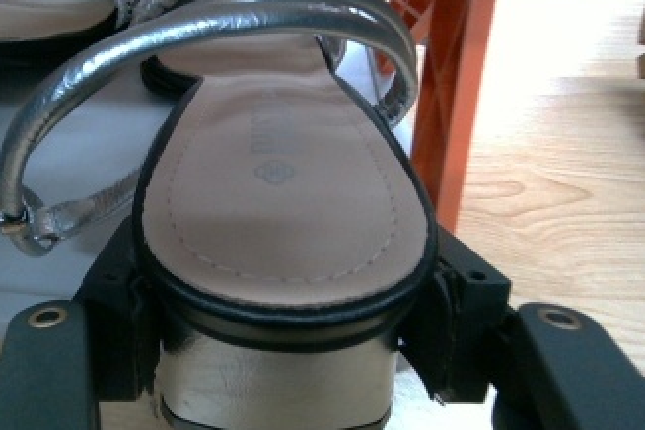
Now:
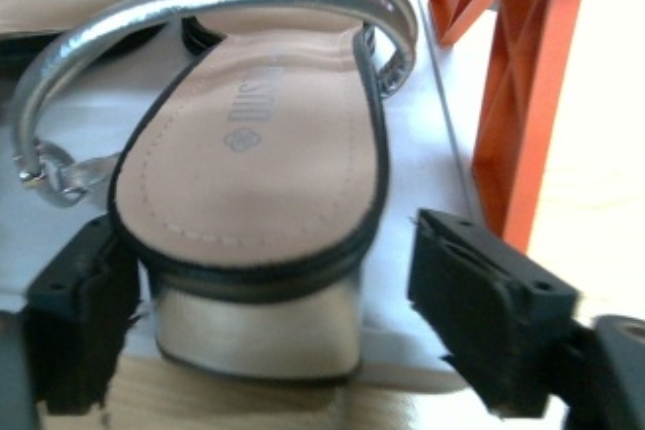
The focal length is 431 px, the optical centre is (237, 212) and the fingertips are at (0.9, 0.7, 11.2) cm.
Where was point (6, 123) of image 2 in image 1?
out of view
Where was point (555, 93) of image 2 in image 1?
[471, 115]
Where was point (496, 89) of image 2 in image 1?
[425, 111]
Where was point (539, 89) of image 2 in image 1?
[459, 112]
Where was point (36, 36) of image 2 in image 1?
[3, 43]
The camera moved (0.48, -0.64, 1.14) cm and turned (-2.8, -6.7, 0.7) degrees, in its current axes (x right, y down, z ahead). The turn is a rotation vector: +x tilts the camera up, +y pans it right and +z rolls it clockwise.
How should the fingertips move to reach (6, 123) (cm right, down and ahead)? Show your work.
In image 1: out of view, so can't triangulate
Depth ≈ 18.0 cm
Right of the camera = (x − centre x) × depth / focal length = (6 − 237) × 18.0 / 431 = -9.6 cm
Down from the camera = (y − centre y) × depth / focal length = (123 − 212) × 18.0 / 431 = -3.7 cm
From the fingertips = (right, down, depth) − fingertips = (-9.6, -3.7, 18.0) − (0.9, 0.7, 11.2) = (-10.5, -4.4, 6.8) cm
If I closed now, would that point be between the fingertips? no
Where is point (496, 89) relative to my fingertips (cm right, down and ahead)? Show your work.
In image 1: (425, 111)
Lens distortion: small
Without the rotation = (425, 111) rotated by (2.8, 6.7, -0.7) degrees = (490, 79)
Shift in y = 79 − 89 = -10 px
Pixels from centre = 79 − 212 = -133 px
Depth = (focal length × move down − pixels from centre × move ahead) / shift = (431 × (-0.64) − (-133) × 1.14) / (-10) = (-275.84 − (-151.62)) / (-10) = -124.22 / (-10) = 12.4 cm
Right of the camera = (x − centre x) × depth / focal length = (496 − 237) × 12.4 / 431 = 7.5 cm
Down from the camera = (y − centre y) × depth / focal length = (89 − 212) × 12.4 / 431 = -3.5 cm
From the fingertips = (right, down, depth) − fingertips = (7.5, -3.5, 12.4) − (0.9, 0.7, 11.2) = (6.6, -4.2, 1.2) cm
If I closed now, would that point be between the fingertips? no
